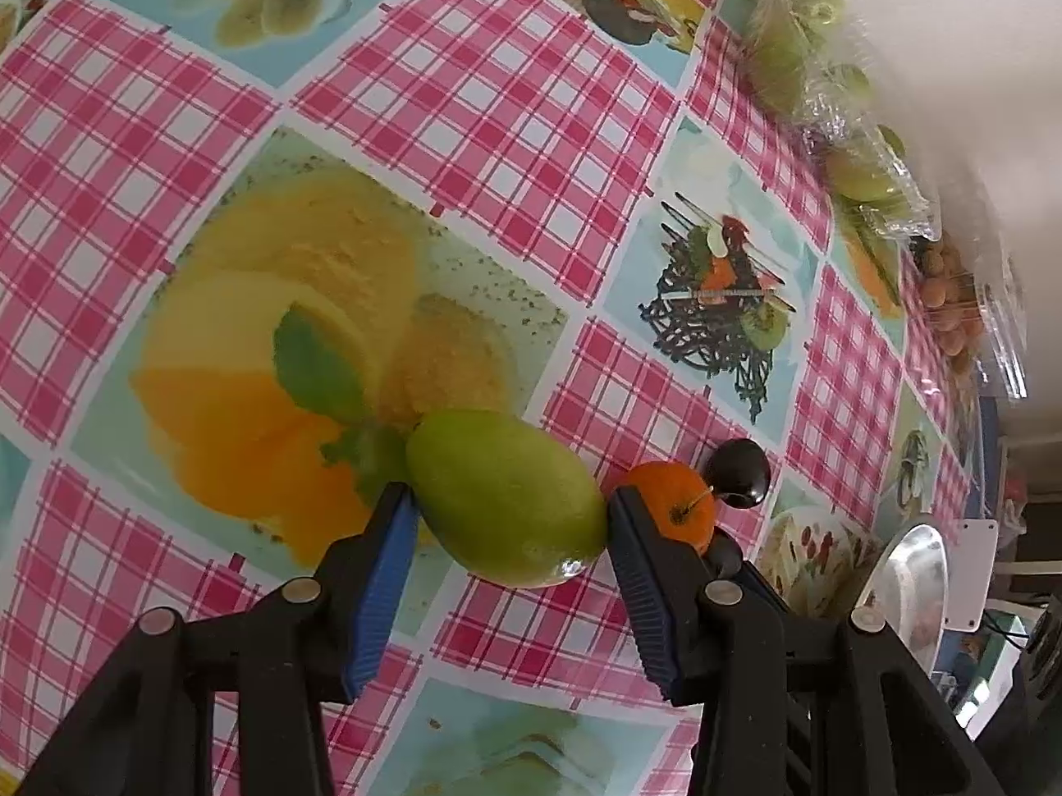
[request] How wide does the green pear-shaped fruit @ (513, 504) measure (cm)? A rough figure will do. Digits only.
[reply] 4
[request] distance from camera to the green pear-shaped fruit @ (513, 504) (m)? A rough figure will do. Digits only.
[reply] 0.10
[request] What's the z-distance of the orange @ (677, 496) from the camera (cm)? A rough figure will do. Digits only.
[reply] 14
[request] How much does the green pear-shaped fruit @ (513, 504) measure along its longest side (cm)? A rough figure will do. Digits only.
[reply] 5
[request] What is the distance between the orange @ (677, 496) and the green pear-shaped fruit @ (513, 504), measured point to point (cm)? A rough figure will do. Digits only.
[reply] 6
